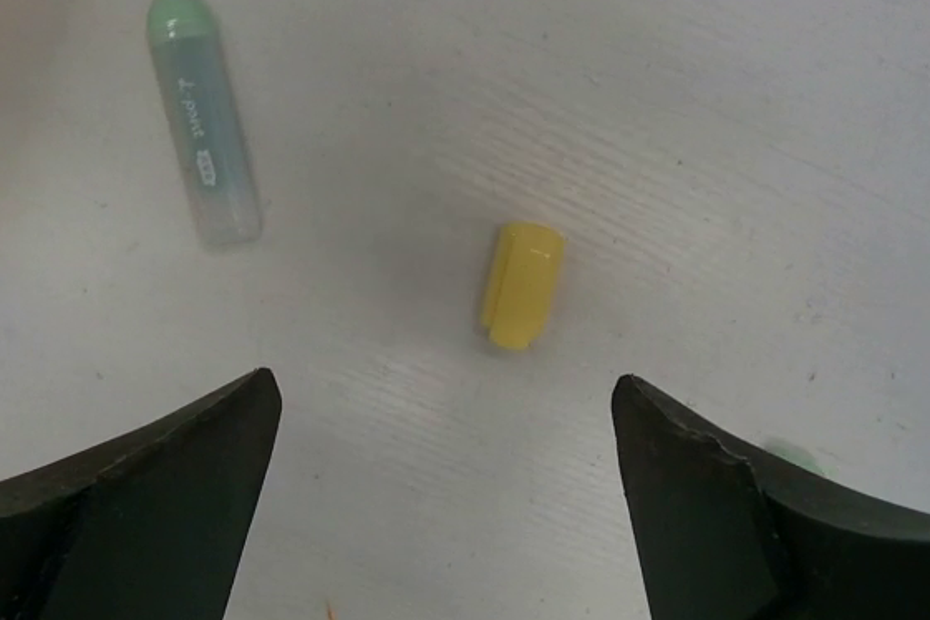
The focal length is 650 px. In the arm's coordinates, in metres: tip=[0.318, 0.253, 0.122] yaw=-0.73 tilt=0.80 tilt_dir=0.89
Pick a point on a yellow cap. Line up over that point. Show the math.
Yellow cap: at (524, 274)
Spot straight below the gripper: (470, 335)
Gap right in the picture ≈ 0.020 m
Gap up in the picture ≈ 0.024 m
Picture right, in the arm's axes = (cos(yaw), sin(yaw)) = (cos(-0.73), sin(-0.73)) = (0.745, -0.667)
Picture up, in the arm's axes = (-sin(yaw), cos(yaw)) = (0.667, 0.745)
Move = gap right × picture right + gap up × picture up = 0.020 × (0.745, -0.667) + 0.024 × (0.667, 0.745) = (0.031, 0.005) m
Target = tip + move = (0.318, 0.253) + (0.031, 0.005) = (0.349, 0.258) m
Distance to move = √(0.031² + 0.005²) = 0.031 m
Lined up before the move (within 0.02 m)? 0.031 ≥ 0.02, so no
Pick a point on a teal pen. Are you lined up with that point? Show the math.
Teal pen: at (181, 25)
Spot straight below the gripper: (470, 335)
Gap right in the picture ≈ -0.102 m
Gap up in the picture ≈ 0.110 m
Picture right, in the arm's axes = (cos(yaw), sin(yaw)) = (cos(-0.73), sin(-0.73)) = (0.745, -0.667)
Picture up, in the arm's axes = (-sin(yaw), cos(yaw)) = (0.667, 0.745)
Move = gap right × picture right + gap up × picture up = -0.102 × (0.745, -0.667) + 0.110 × (0.667, 0.745) = (-0.003, 0.150) m
Target = tip + move = (0.318, 0.253) + (-0.003, 0.150) = (0.315, 0.403) m
Distance to move = √((-0.003)² + 0.150²) = 0.150 m
Lined up (within 0.02 m)? 0.150 ≥ 0.02, so no
